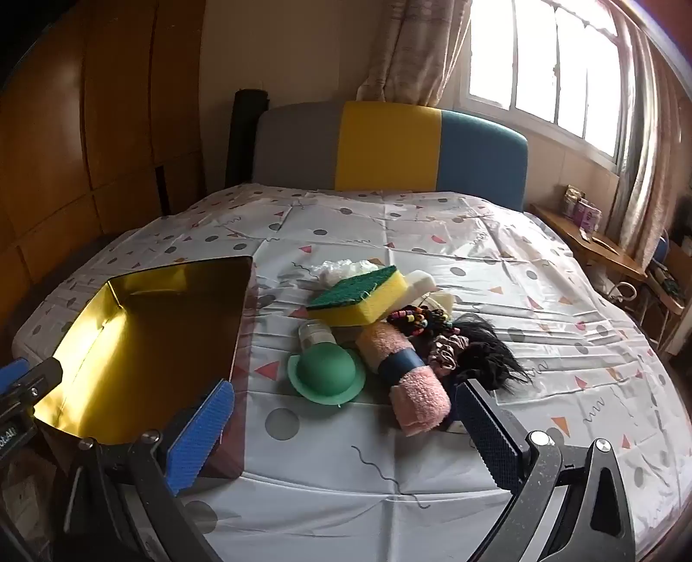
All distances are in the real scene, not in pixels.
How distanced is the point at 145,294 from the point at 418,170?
35.71 inches

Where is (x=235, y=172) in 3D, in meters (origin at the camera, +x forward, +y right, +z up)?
(1.040, -0.498, 0.593)

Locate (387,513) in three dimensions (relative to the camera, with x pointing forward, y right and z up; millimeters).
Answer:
(152, 33, -160)

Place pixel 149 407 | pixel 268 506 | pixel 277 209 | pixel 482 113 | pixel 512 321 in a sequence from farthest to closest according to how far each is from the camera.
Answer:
pixel 482 113
pixel 277 209
pixel 512 321
pixel 149 407
pixel 268 506

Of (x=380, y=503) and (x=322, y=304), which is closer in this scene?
(x=380, y=503)

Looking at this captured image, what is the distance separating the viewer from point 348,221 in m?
0.596

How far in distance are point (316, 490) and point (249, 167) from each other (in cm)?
120.9

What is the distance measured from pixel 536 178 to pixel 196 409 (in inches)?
59.04

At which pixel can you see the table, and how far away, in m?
[389, 467], 0.187 m

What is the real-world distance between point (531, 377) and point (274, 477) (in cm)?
30.5

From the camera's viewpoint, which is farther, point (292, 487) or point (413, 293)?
point (413, 293)

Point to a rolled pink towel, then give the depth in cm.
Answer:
[406, 376], 22.6 cm

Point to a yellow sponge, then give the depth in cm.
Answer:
[361, 292], 24.7 cm

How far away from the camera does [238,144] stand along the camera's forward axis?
980 mm

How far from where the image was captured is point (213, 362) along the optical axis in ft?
0.865

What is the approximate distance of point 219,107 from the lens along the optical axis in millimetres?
1045

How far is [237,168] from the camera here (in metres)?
1.030

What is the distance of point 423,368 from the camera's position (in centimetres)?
22.9

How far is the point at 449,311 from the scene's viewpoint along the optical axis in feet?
1.059

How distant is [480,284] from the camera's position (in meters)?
0.419
